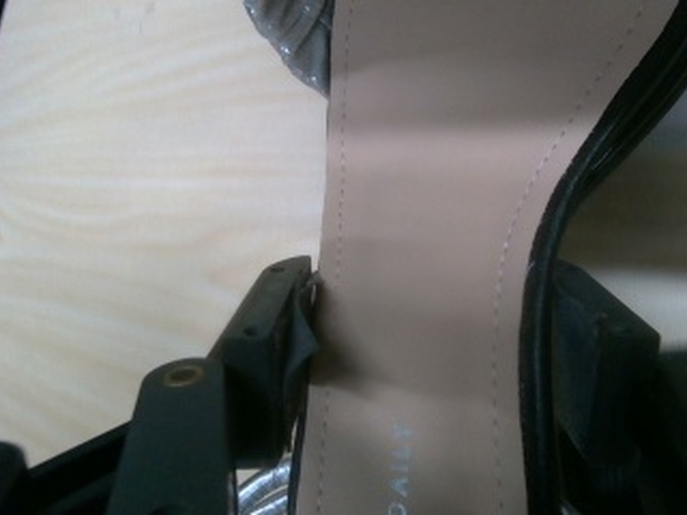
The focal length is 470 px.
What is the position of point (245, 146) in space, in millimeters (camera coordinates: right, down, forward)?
(-47, -54, 230)

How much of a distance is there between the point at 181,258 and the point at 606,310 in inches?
8.16

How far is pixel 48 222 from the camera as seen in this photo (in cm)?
31.0

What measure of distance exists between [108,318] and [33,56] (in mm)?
235

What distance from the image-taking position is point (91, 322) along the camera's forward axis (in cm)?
26.8

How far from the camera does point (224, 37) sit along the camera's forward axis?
0.254m

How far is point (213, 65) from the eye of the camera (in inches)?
10.02

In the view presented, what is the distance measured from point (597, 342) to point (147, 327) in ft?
0.734

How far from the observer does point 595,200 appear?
14.4cm

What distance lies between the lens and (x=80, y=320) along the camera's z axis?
273 millimetres

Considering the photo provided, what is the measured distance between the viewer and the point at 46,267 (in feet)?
0.990

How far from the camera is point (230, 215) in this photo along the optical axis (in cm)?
22.7

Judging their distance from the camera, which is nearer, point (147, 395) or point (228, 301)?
point (147, 395)

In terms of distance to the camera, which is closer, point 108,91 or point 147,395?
point 147,395

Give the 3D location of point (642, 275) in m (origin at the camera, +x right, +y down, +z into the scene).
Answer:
(0.090, 0.005, 0.133)

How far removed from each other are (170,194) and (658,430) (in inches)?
9.50
